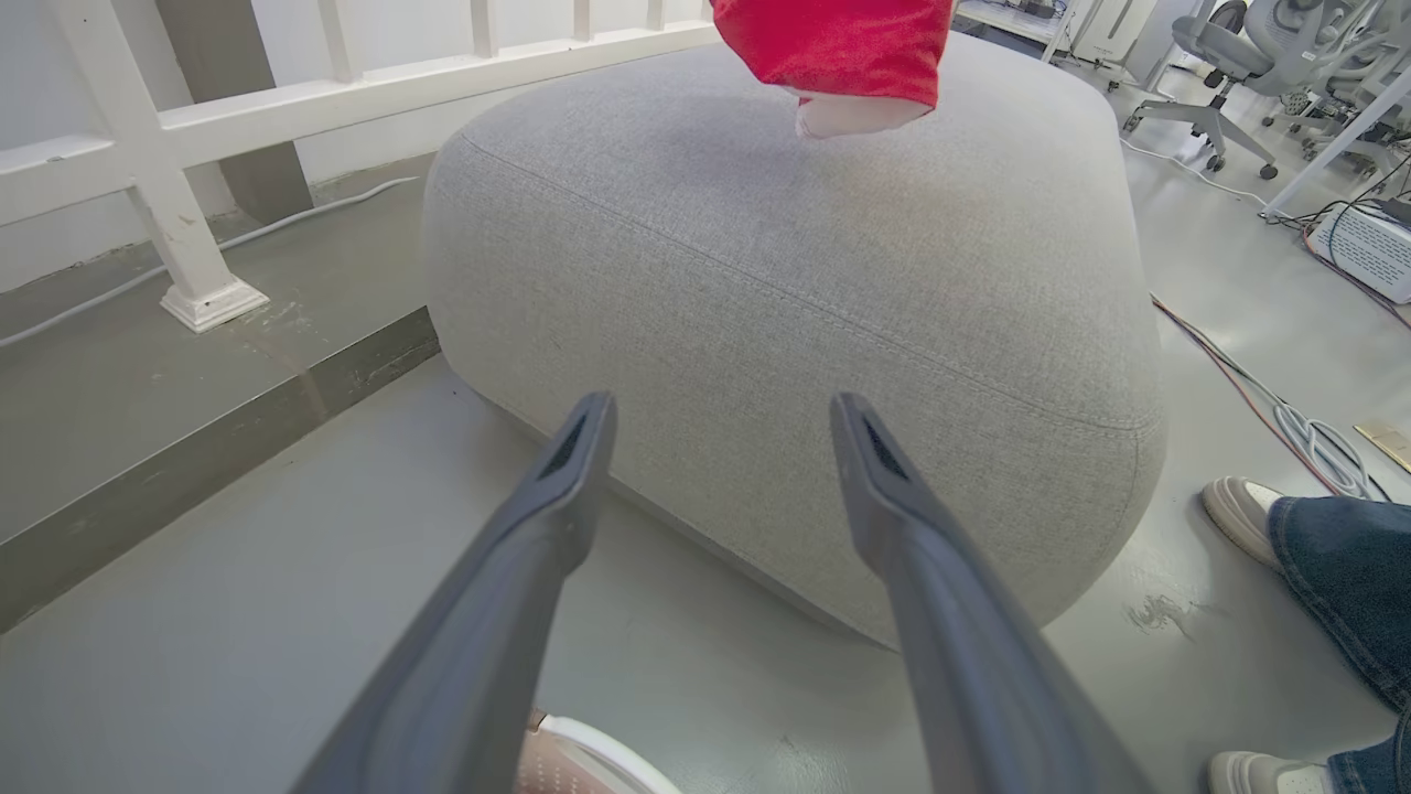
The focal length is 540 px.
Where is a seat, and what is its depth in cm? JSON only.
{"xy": [794, 275], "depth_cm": 31.3}
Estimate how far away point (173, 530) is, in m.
0.44
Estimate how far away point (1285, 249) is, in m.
1.66
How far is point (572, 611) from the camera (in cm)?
46.3
